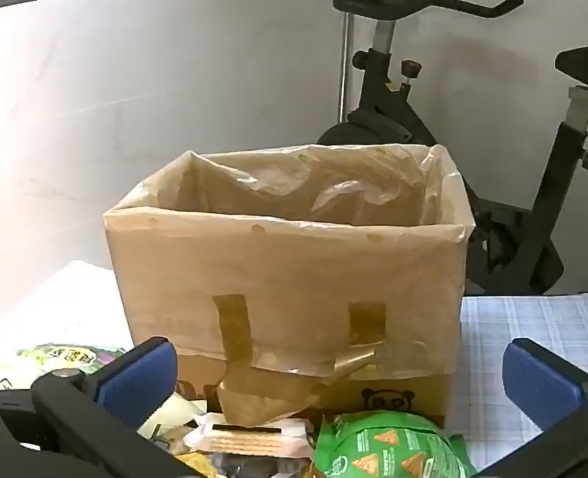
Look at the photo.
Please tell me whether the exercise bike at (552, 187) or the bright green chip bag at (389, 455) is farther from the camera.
The exercise bike.
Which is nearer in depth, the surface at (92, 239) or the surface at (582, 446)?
The surface at (582, 446).
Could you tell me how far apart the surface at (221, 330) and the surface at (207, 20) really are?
About 121.5 centimeters.
